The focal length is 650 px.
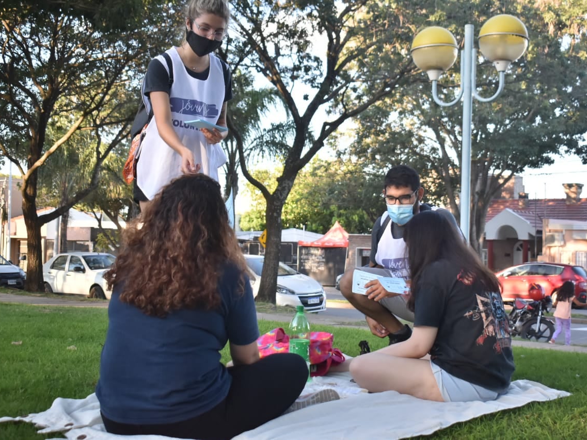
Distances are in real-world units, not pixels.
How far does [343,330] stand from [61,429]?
6012 millimetres

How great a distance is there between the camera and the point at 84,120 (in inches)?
847

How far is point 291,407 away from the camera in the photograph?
139 inches

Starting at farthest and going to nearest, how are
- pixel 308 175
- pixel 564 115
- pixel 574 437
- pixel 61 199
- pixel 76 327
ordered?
pixel 308 175 → pixel 61 199 → pixel 564 115 → pixel 76 327 → pixel 574 437

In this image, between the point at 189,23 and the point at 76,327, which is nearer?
the point at 189,23

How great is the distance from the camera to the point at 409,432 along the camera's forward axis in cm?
322

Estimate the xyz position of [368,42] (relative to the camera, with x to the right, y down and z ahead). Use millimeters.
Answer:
(2046, -4833, 17554)

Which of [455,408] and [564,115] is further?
[564,115]

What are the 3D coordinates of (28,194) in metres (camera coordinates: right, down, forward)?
(-8.30, -0.81, 20.48)

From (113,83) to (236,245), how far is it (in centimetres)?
1828

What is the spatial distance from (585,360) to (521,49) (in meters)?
4.22

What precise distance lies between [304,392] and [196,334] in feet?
4.67

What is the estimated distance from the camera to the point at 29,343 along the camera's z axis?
21.0 feet

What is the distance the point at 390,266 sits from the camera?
5.49 meters

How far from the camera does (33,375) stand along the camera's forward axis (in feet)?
15.6

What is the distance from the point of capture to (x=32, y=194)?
2063 centimetres

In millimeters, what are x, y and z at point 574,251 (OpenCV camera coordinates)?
(13235, 1481, 30227)

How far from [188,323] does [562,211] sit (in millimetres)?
35900

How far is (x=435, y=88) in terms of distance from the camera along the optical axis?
10.4m

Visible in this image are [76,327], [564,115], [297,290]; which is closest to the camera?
[76,327]

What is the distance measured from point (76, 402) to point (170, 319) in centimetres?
130

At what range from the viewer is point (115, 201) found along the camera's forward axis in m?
38.4

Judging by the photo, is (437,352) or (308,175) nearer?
(437,352)
